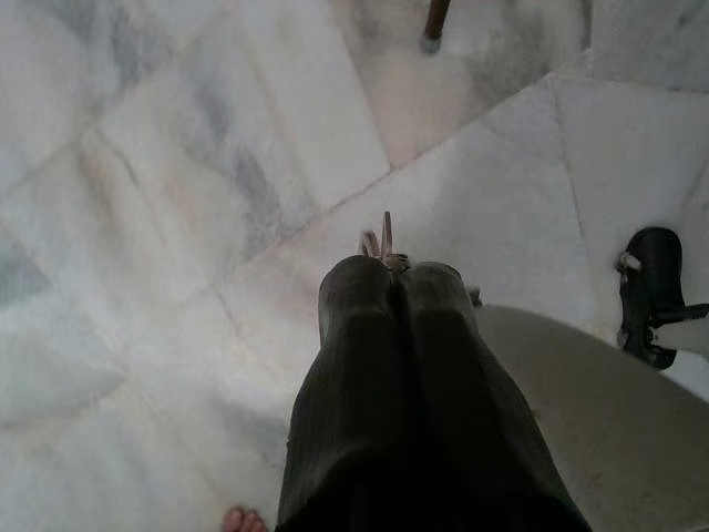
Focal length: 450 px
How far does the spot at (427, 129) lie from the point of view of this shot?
Looking through the camera, the spot at (427, 129) is about 59.4 cm away.
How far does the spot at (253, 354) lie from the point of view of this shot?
Looking through the camera, the spot at (253, 354) is about 66.1 cm away.
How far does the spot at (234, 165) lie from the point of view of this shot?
Looking through the camera, the spot at (234, 165) is about 61.8 cm away.
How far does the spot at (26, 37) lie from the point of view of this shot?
Looking through the camera, the spot at (26, 37) is about 60.8 cm away.
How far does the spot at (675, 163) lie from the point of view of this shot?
Looking through the camera, the spot at (675, 163) is about 58.1 cm away.
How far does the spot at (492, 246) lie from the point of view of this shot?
Looking through the camera, the spot at (492, 246) is about 61.3 cm away.
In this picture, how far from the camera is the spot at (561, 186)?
The distance from the camera to the spot at (561, 186) is 59.5 cm.
